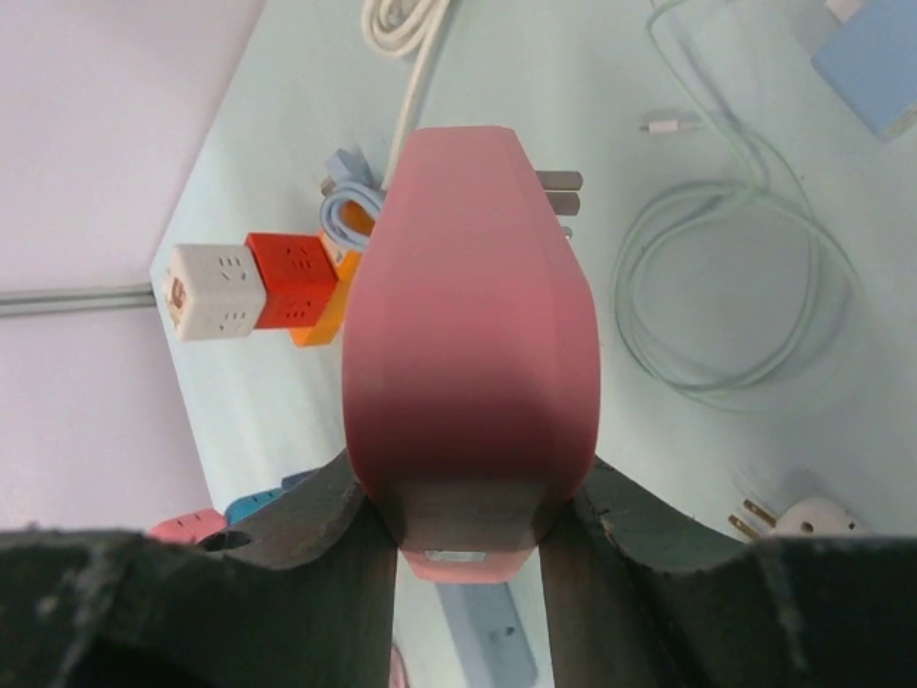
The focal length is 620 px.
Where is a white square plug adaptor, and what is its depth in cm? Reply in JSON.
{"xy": [211, 283], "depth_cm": 44.5}
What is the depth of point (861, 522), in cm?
27.6
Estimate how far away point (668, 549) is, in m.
0.066
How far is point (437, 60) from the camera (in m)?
0.441
